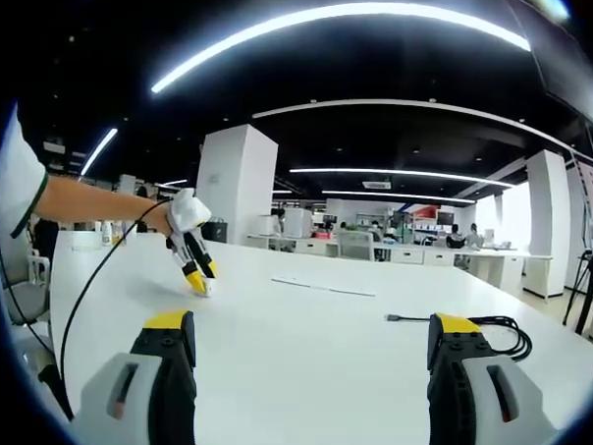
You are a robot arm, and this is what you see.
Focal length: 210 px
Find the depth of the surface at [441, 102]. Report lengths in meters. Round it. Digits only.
2.0
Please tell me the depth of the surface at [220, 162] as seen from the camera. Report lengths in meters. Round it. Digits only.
3.3
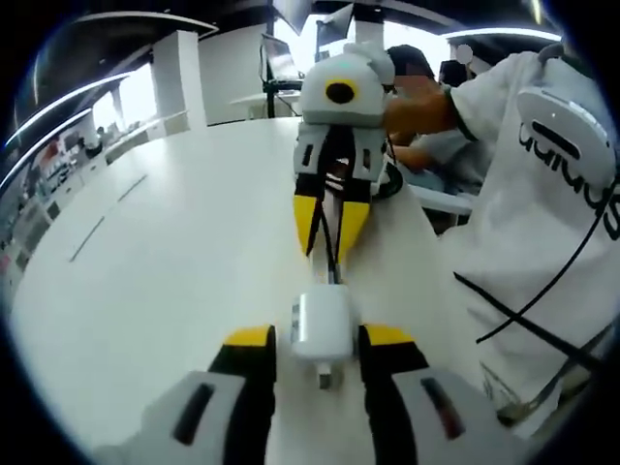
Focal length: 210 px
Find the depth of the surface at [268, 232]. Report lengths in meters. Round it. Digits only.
0.2
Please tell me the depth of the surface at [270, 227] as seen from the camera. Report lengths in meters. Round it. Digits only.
0.2
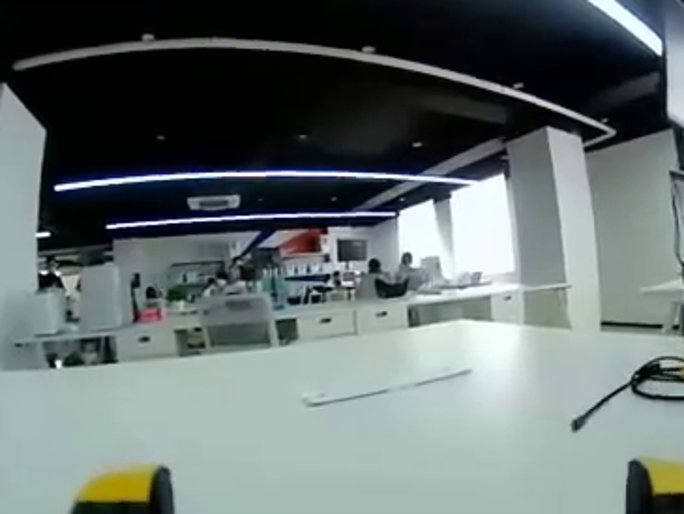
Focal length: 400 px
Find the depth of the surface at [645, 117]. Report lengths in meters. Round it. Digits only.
3.7
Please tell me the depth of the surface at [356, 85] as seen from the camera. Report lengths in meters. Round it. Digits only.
3.5
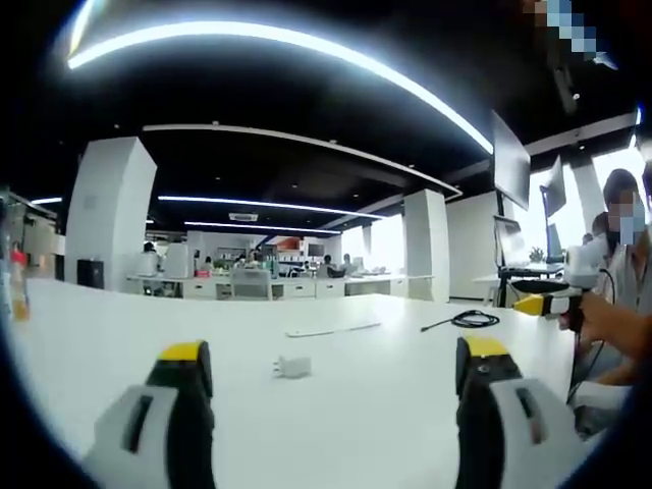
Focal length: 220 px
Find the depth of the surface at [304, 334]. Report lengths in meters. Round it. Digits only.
0.5
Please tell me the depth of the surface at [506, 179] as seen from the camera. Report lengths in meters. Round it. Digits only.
0.7
